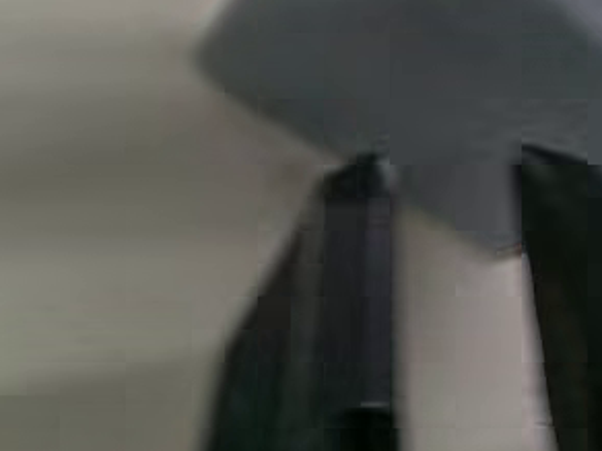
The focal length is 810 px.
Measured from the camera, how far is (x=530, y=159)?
0.326 feet

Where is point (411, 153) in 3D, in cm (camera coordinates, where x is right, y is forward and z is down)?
(1.7, 12.5, -1.1)

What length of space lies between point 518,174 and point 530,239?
0.035ft

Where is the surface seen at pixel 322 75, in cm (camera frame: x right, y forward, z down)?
(0.3, 12.0, -2.3)

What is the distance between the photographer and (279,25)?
11.6cm

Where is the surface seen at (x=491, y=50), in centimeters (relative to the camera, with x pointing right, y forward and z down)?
(2.5, 10.4, -2.3)

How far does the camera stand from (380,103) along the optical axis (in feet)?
0.392

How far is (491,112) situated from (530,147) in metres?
0.011

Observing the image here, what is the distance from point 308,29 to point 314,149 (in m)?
0.024

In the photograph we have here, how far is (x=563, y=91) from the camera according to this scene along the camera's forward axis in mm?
104

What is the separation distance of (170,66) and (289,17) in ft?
0.083

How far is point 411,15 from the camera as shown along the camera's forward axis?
0.105 metres

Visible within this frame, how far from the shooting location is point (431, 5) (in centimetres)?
10.2

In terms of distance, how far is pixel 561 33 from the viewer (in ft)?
0.319

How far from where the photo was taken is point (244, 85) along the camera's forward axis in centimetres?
13.0

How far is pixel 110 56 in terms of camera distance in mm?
126
